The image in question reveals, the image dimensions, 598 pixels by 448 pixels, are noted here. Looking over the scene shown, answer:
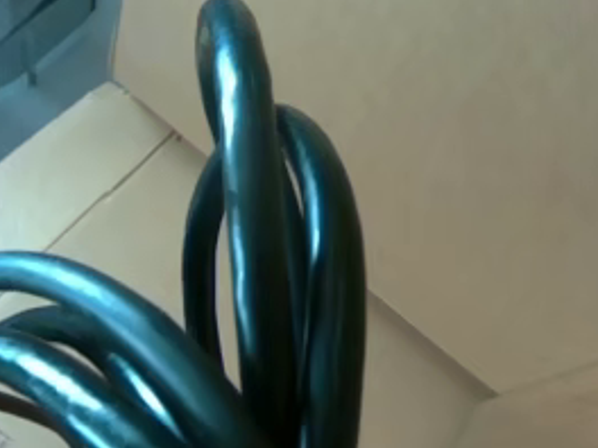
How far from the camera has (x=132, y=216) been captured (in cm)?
114.0

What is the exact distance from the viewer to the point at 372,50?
760 mm

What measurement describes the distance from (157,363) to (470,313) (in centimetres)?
96.2

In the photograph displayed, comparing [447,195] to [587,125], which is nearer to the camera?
[587,125]

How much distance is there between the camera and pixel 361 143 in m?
0.876

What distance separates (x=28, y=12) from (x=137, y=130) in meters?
3.361

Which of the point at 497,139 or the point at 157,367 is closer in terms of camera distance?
the point at 157,367

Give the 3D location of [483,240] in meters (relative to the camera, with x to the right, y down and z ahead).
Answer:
(0.219, 0.021, 0.863)

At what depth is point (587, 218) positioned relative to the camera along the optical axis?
0.738 m

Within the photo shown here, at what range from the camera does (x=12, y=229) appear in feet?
3.547

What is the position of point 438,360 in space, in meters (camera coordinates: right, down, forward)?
(0.224, 0.220, 1.163)

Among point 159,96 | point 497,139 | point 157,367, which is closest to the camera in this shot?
point 157,367

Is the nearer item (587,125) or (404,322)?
(587,125)

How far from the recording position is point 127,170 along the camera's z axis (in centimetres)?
117.6

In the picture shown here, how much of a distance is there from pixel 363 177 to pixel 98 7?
12.699 feet

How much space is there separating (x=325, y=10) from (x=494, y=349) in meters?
0.532

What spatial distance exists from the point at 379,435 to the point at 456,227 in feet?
1.266

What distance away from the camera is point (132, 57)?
1.056m

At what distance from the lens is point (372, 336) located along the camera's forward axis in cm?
114.8

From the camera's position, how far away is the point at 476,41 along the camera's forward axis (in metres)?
0.673

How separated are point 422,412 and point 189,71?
614 mm

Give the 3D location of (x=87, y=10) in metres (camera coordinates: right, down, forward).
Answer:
(-1.217, -1.233, 4.365)

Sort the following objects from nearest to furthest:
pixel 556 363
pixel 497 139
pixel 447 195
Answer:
pixel 497 139
pixel 447 195
pixel 556 363
